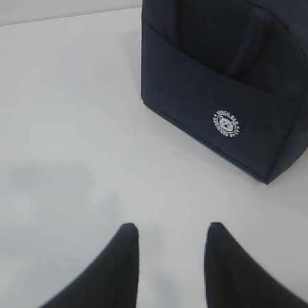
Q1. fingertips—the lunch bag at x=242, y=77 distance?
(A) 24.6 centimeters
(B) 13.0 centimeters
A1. A

